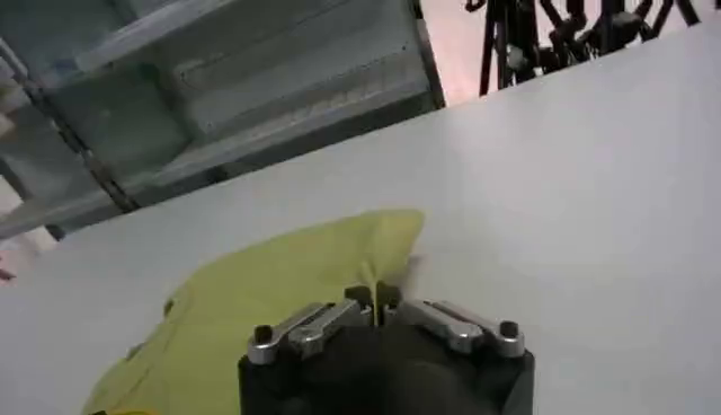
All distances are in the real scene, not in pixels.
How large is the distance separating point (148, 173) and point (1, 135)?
1.404 ft

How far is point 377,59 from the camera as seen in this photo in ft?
4.136

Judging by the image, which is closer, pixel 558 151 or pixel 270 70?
pixel 558 151

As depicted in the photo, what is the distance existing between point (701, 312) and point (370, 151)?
0.384m

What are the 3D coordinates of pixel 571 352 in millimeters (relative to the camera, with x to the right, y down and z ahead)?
(106, 71, 190)

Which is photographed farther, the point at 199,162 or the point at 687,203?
the point at 199,162

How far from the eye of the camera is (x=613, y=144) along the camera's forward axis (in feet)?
1.048

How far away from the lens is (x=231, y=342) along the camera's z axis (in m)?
0.286

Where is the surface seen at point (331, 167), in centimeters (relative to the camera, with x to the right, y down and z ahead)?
(-4.5, -6.4, 51.0)

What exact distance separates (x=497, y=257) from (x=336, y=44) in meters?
1.165

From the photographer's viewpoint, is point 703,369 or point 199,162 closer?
point 703,369

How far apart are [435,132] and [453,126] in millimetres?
23

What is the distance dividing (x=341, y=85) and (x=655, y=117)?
3.212 feet

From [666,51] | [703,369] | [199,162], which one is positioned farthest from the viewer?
[199,162]

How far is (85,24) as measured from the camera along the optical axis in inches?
43.26

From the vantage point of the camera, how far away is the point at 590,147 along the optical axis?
0.328 metres

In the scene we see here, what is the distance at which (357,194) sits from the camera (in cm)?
41.8

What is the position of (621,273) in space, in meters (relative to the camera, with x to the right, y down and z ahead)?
(0.150, 0.034, 0.216)

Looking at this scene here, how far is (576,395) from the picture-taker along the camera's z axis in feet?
0.569

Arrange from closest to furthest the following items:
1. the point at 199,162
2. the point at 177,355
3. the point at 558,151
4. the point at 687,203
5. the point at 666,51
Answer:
1. the point at 687,203
2. the point at 177,355
3. the point at 558,151
4. the point at 666,51
5. the point at 199,162

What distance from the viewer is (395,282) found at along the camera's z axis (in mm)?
281

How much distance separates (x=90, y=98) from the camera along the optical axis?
105.7cm

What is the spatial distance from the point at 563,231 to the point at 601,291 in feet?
0.187
